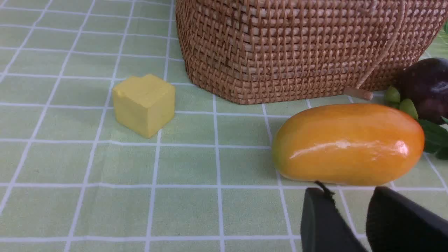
the mango end-to-end length: 4 inches
